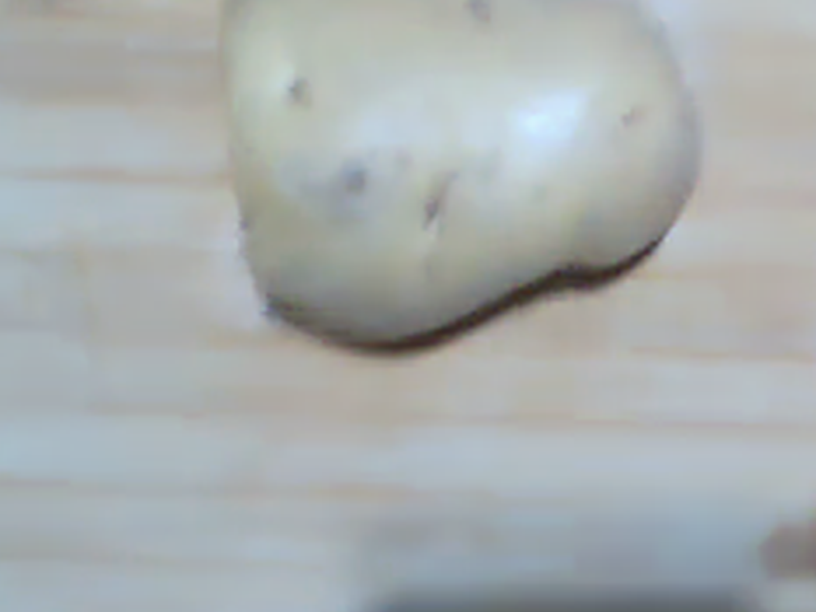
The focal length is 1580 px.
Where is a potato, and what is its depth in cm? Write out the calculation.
Location: (467, 145)
Endpoints: (232, 169), (684, 93)
Size in pixels = sqrt((684 - 232)^2 + (169 - 93)^2) = 458 px
Real size: about 9.9 cm
Depth = focal length * real size / size in pixels = 1580 * 9.9 / 458 = 34.2 cm
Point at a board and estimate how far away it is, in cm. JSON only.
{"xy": [176, 508], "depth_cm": 40.4}
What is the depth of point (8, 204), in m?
0.39
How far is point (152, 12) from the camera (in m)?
0.39
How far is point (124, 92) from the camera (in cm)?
39.0
